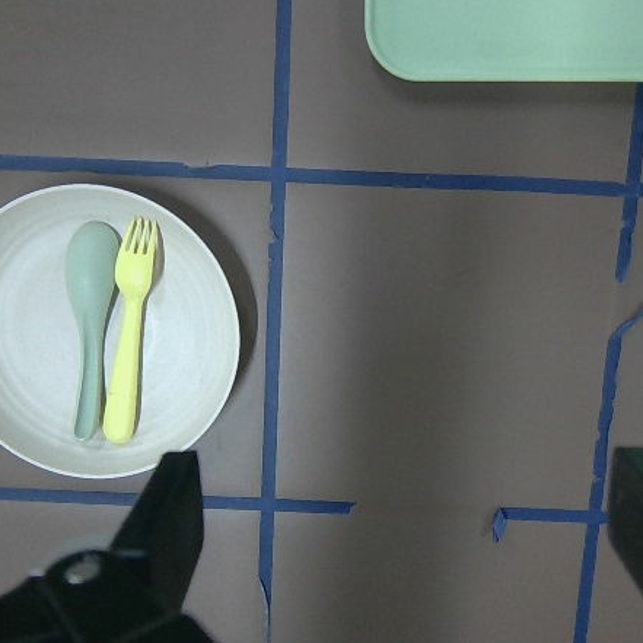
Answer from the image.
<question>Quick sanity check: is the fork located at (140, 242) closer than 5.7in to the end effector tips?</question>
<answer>No</answer>
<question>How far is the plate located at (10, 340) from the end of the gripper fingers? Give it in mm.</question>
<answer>It's 402mm.</answer>
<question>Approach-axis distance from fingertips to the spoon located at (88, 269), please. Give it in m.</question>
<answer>Around 0.296m forward.</answer>
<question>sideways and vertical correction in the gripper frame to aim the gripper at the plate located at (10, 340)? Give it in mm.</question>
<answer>It's 257mm left and 53mm down.</answer>
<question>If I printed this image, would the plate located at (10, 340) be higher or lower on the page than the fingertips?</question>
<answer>The plate located at (10, 340) is higher in the image.</answer>
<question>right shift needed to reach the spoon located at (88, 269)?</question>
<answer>No</answer>
